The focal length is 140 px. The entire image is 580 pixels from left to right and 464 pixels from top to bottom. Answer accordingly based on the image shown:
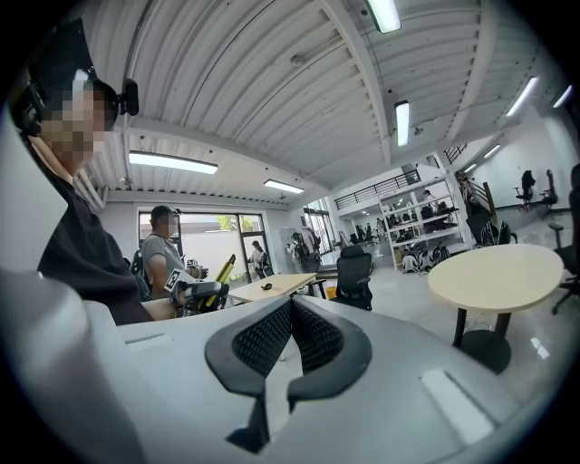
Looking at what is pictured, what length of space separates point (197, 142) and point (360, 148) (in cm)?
300.2

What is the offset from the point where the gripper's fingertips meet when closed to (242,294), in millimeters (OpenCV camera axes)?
(-613, 768, 1435)

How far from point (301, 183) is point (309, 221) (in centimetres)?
196.8

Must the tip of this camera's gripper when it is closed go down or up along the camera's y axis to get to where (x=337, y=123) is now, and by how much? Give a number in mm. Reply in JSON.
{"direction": "up", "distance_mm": 1724}

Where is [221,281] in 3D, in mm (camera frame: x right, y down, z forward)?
(-165, 123, 286)

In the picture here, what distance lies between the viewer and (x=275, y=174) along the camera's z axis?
305.5 cm

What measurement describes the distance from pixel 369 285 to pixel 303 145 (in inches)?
123.50

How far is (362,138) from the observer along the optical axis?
2.217m

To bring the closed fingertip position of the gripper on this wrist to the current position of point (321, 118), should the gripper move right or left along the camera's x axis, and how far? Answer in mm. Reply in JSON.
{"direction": "right", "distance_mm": 427}

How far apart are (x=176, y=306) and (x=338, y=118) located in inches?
100.47

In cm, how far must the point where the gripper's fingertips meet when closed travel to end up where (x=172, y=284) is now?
34.6

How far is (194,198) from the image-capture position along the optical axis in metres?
2.808

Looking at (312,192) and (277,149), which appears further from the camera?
(312,192)

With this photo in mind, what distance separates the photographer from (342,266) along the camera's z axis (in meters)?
1.832

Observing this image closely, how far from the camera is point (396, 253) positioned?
279.6 cm

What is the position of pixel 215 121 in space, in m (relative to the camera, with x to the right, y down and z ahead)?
(-0.963, -1.334, 1.309)

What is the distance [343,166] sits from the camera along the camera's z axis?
327.0 centimetres

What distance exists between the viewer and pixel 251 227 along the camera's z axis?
4.342m

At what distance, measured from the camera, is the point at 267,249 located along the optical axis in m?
4.597

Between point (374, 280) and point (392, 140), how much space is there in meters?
3.199

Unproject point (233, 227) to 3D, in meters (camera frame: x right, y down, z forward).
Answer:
(-1.761, -0.027, 3.880)

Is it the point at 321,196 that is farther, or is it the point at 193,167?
the point at 321,196

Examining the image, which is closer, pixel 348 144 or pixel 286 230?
pixel 348 144

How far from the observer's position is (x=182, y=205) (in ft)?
8.669

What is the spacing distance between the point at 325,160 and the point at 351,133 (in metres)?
0.888

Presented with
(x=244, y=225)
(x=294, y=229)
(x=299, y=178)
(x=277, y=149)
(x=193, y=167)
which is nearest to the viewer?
(x=193, y=167)

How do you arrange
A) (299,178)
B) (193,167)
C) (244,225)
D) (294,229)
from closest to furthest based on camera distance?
(193,167), (299,178), (244,225), (294,229)
